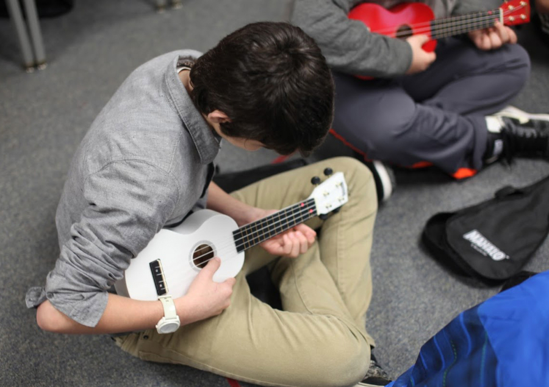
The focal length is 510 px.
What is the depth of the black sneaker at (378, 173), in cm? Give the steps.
Edges: (356, 153), (382, 204)
Actual span across the view ≈ 15.6 cm
Span in pixels = √((382 - 356)² + (204 - 153)²) = 57 px
Depth = focal length · actual span / span in pixels = 510 · 15.6 / 57 = 139.6 cm
